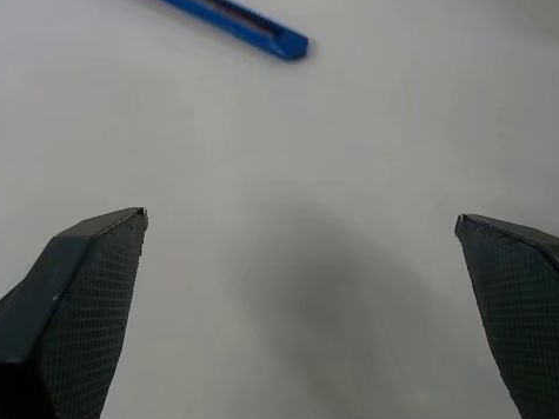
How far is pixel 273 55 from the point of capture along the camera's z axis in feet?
0.664

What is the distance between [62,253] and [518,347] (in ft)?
0.252

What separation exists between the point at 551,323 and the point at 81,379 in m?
0.071

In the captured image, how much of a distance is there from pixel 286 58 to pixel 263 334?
0.400 ft

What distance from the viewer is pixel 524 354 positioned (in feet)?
0.258

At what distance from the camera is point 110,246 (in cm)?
7.9

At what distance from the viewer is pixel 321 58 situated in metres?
0.199

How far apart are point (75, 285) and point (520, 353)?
0.239ft

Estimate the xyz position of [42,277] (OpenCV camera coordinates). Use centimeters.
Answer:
(-3.4, 1.0, 6.5)

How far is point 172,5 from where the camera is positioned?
22.9 centimetres

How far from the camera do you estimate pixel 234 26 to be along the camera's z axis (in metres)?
0.202

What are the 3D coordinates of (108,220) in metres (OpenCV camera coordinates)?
(-0.033, 0.002, 0.089)

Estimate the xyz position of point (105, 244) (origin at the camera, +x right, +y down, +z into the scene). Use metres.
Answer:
(-0.029, 0.006, 0.077)

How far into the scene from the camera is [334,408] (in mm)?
109

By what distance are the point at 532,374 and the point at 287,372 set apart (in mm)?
59

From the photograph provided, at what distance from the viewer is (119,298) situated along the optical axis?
3.36 inches

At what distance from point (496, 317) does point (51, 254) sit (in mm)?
79

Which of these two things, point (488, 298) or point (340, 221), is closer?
point (488, 298)

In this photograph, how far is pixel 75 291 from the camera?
65mm
